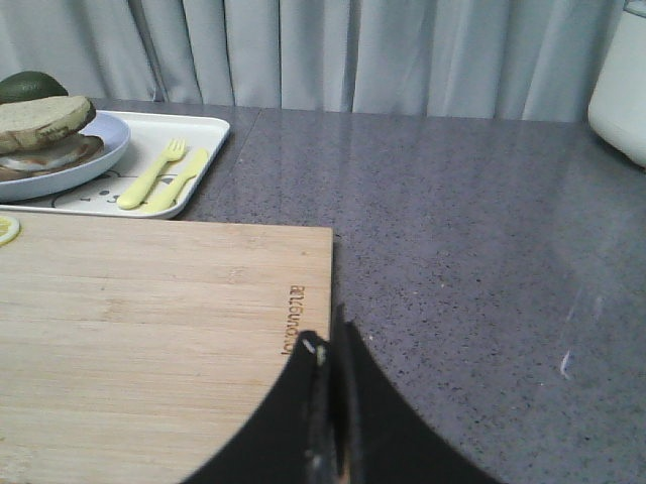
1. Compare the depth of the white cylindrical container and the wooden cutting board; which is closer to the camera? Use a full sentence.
When the white cylindrical container and the wooden cutting board are compared by distance to the camera, the closer is the wooden cutting board.
